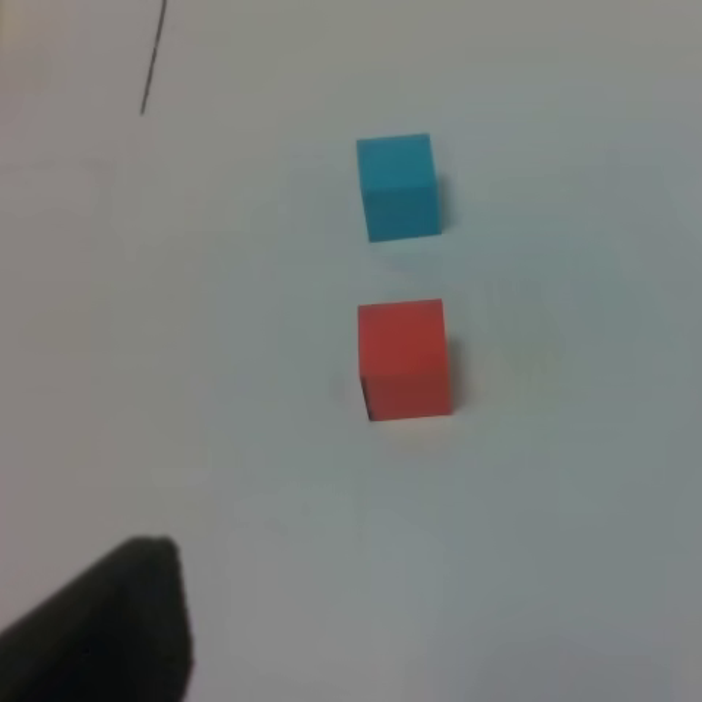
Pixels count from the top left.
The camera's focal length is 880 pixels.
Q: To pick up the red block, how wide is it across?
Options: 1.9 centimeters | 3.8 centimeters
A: 3.8 centimeters
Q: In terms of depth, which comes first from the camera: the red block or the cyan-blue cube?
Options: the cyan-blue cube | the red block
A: the red block
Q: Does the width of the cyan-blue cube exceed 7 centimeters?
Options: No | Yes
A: No
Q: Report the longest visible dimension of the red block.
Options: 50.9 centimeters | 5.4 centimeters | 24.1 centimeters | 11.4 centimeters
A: 5.4 centimeters
